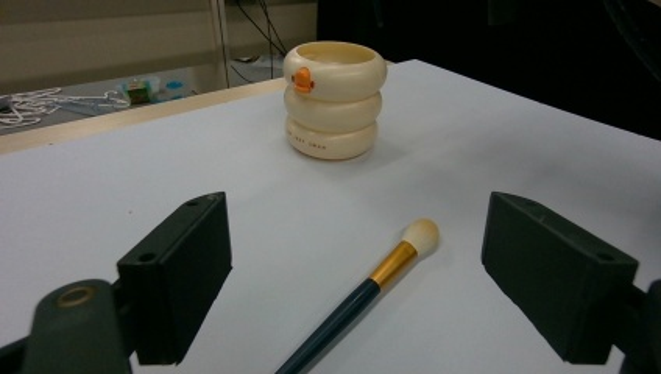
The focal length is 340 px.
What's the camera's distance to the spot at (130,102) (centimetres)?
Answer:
Close to 197.9 centimetres.
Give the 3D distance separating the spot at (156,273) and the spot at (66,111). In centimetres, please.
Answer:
I'd say 232.1 centimetres.
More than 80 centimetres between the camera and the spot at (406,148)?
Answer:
no
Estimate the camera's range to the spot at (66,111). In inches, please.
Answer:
Approximately 72.8 inches.
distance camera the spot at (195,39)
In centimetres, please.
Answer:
It's roughly 152.5 centimetres from the lens.
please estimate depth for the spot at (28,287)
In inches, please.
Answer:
8.4 inches or so.
